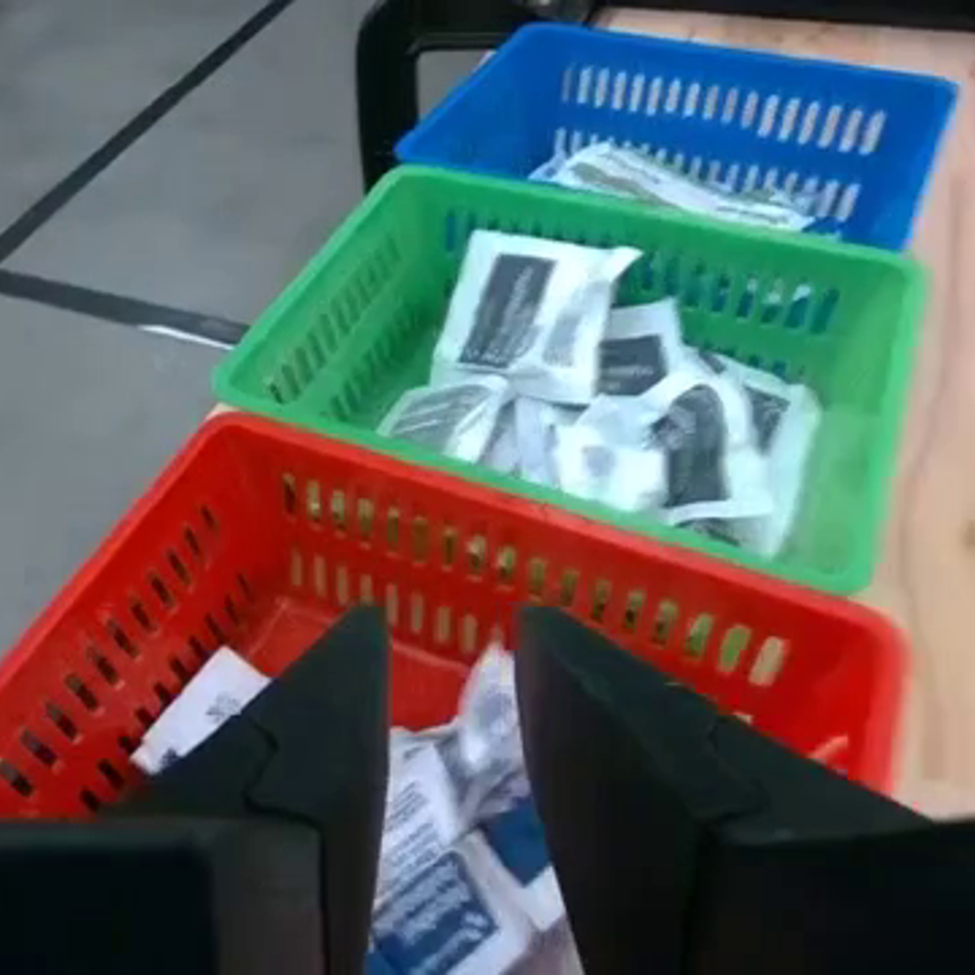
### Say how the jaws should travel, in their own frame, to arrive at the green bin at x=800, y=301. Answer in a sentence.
In the gripper's own frame, the offset from the fingertips to the green bin at x=800, y=301 is 4.2 in to the right, 0.9 in up and 5.8 in forward.

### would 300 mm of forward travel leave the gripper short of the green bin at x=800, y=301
no

